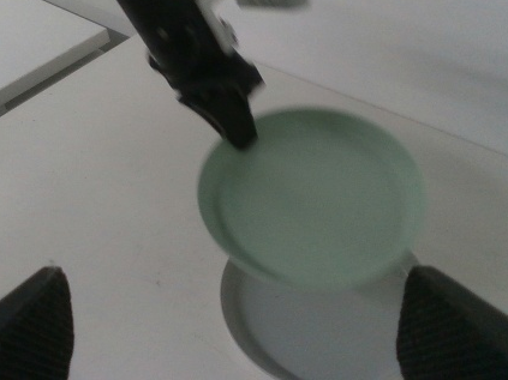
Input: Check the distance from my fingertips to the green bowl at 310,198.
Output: 33.6 cm
